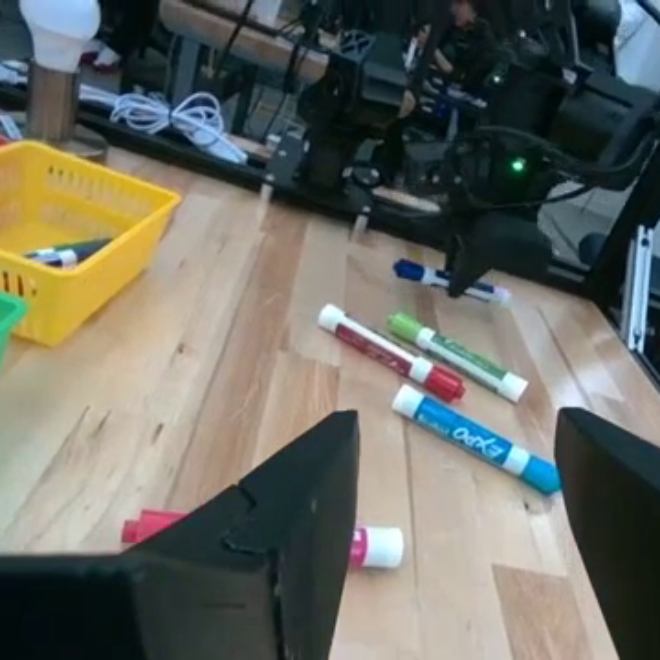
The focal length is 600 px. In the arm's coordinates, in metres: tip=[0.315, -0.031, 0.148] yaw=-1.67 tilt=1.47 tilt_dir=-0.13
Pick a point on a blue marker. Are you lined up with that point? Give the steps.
Blue marker: at (475, 439)
Going straight down, the gripper lands: below the image
Gap right in the image ~ 0.079 m
Gap up in the image ~ 0.222 m
Image right, in the arm's axes = (cos(yaw), sin(yaw)) = (cos(-1.67), sin(-1.67)) = (-0.099, -0.995)
Image up, in the arm's axes = (-sin(yaw), cos(yaw)) = (0.995, -0.099)
Move = gap right * image right + gap up * image up = 0.079 * (-0.099, -0.995) + 0.222 * (0.995, -0.099) = (0.213, -0.101) m
Target = tip + move = (0.315, -0.031) + (0.213, -0.101) = (0.528, -0.132) m
Distance to move = sqrt(0.213**2 + (-0.101)**2) = 0.236 m
Lined up (within 0.02 m)? 0.236 >= 0.02, so no
